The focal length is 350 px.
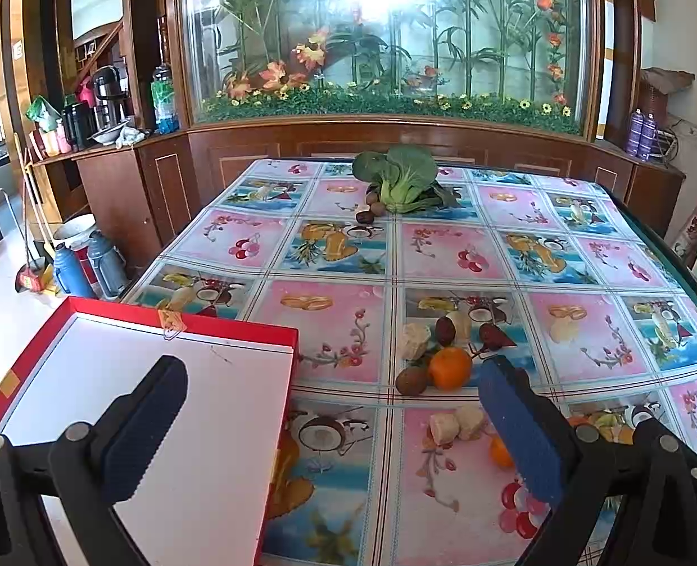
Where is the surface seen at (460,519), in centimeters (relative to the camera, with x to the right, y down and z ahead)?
(6.9, 14.5, 16.7)

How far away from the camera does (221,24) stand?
997mm

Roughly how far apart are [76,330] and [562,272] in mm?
544

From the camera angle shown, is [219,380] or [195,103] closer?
[219,380]

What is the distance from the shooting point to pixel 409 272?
372 millimetres

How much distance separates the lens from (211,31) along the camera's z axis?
101.1 cm

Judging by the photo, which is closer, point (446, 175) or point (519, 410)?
point (519, 410)

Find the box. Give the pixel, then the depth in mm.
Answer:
(200,397), 233 mm

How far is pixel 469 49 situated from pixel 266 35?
2.543 feet

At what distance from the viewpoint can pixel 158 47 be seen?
3.569 ft

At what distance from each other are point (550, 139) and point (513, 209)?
925 mm

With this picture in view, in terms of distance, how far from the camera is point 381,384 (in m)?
0.257

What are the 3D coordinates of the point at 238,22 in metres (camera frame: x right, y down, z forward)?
(-0.413, -0.991, 0.997)

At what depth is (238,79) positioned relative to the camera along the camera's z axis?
1132 mm

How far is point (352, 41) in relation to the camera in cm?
104.5

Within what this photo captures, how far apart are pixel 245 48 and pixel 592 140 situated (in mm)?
1458

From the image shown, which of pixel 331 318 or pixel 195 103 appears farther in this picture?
pixel 195 103

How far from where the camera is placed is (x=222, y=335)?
0.902 feet
